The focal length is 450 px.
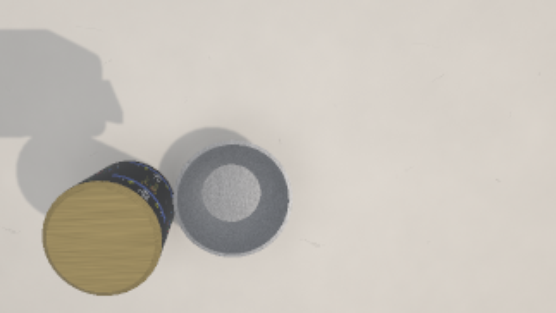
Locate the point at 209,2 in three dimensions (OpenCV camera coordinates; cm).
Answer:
(-5.5, -11.7, 35.7)

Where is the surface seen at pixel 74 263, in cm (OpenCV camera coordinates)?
(-12.5, 6.5, 25.5)

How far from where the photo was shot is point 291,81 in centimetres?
37.3

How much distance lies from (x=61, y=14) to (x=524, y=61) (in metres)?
0.364

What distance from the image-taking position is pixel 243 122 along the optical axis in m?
0.371

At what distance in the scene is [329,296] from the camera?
1.307 feet

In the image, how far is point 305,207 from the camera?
0.386 metres

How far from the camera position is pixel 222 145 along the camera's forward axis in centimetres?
33.7

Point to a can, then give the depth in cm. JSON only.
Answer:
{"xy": [109, 229], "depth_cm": 25.6}

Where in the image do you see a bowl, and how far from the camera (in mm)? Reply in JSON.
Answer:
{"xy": [233, 198], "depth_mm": 372}

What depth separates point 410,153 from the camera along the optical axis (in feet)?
1.292

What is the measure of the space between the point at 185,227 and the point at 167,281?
69 millimetres

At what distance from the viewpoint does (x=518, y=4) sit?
1.287 feet

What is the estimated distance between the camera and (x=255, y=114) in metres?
0.371
